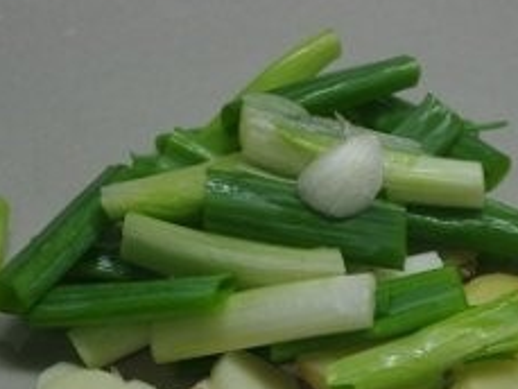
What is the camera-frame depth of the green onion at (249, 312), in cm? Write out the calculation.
Edges: (149, 338), (375, 299)
Physical span parallel to the image plane ≈ 4.9 cm
Apparent span = sqrt((375 - 149)^2 + (338 - 299)^2) = 229 px
Focal length ≈ 1960 px
Depth = focal length * physical span / apparent span = 1960 * 4.9 / 229 = 41.9 cm
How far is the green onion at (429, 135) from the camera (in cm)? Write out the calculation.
Edges: (359, 105), (504, 178)
Physical span parallel to the image plane ≈ 3.8 cm
Apparent span = sqrt((504 - 359)^2 + (178 - 105)^2) = 162 px
Depth = focal length * physical span / apparent span = 1960 * 3.8 / 162 = 46.0 cm
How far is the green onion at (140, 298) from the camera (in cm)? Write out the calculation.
Edges: (31, 309), (223, 296)
Physical span parallel to the image plane ≈ 4.1 cm
Apparent span = sqrt((223 - 31)^2 + (309 - 296)^2) = 192 px
Depth = focal length * physical span / apparent span = 1960 * 4.1 / 192 = 41.9 cm
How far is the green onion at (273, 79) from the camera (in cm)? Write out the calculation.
Edges: (206, 146), (336, 33)
Physical span parallel to the image plane ≈ 3.7 cm
Apparent span = sqrt((336 - 206)^2 + (146 - 33)^2) = 172 px
Depth = focal length * physical span / apparent span = 1960 * 3.7 / 172 = 42.2 cm
